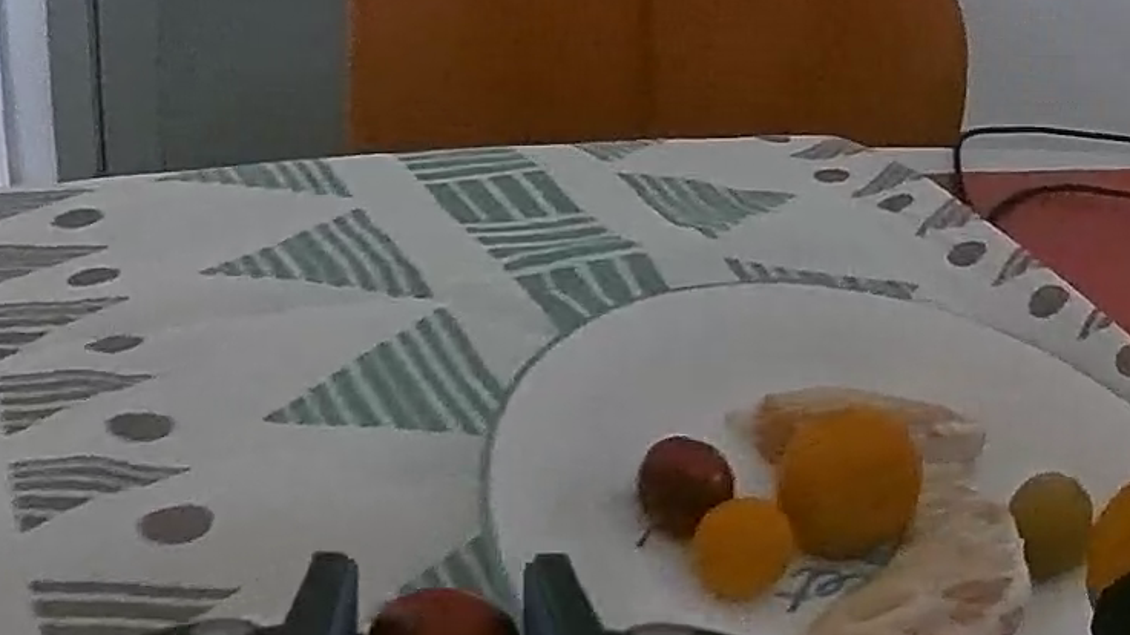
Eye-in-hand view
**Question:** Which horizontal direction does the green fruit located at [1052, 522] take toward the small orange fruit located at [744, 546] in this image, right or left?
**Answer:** left

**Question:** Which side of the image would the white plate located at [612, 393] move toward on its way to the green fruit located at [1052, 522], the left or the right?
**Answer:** right

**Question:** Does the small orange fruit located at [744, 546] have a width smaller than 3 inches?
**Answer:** yep

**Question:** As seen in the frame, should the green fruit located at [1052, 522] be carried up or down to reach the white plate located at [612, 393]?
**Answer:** up

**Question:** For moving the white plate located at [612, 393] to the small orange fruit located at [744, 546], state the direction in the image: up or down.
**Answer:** down

